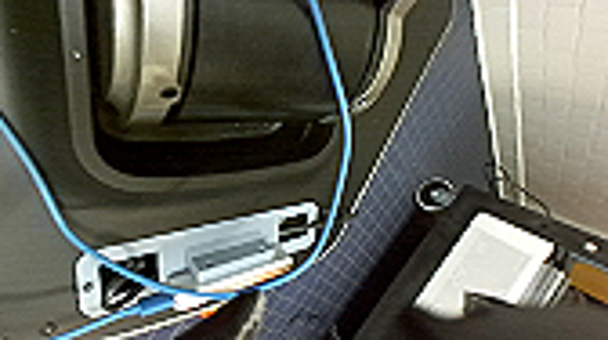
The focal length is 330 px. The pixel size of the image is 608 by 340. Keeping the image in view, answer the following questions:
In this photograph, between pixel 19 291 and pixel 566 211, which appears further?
pixel 566 211

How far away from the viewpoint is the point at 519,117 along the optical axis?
1290 mm

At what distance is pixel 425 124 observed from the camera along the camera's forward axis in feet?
3.58

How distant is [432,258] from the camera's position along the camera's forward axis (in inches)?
39.86

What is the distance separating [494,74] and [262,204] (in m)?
1.24

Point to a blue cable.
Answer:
(345, 168)

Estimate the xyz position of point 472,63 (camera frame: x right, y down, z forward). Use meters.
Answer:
(0.616, -0.414, 1.153)

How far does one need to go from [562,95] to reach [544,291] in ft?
2.21

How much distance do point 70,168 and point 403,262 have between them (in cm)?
134.5

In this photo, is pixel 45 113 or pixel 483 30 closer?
pixel 45 113

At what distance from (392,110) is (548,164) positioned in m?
1.41

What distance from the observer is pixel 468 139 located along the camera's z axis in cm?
134.6

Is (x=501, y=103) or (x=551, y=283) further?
(x=501, y=103)

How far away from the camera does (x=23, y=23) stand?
0.17 meters

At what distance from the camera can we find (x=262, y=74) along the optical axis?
0.17 meters

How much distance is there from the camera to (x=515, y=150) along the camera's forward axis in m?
1.47

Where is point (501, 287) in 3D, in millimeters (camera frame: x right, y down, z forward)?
(563, 304, 901)

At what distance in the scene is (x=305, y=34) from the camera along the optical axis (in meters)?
0.17
